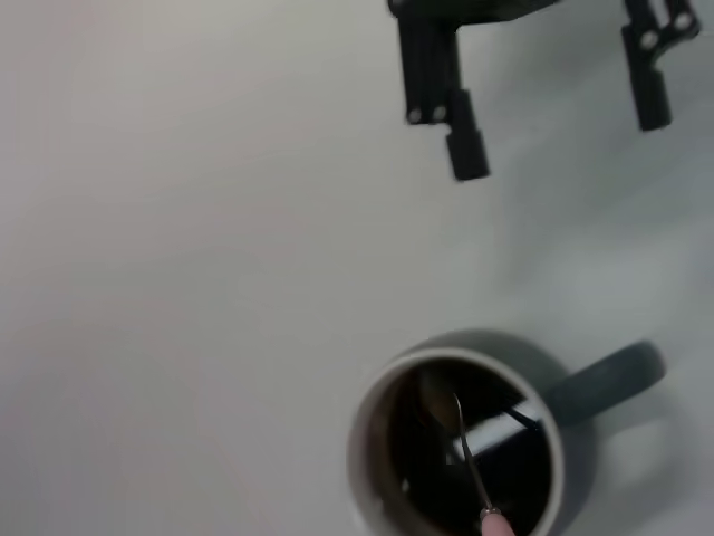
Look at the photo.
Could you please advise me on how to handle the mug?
Grip it gently by the handle and keep it upright so that the liquid doesn't spill.
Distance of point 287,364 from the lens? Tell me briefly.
Maybe 362mm.
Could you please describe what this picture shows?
A mug of dark liquid with a spoon in it stands on a pale surface, with the black fingers of a gripper visible at the top.
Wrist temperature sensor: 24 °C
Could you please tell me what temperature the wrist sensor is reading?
The wrist temperature sensor reads 24 °C.
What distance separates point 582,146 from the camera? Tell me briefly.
It's 314mm away.
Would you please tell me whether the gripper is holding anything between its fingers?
No, it isn't.
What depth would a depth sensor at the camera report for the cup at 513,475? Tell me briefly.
Maybe 291mm.
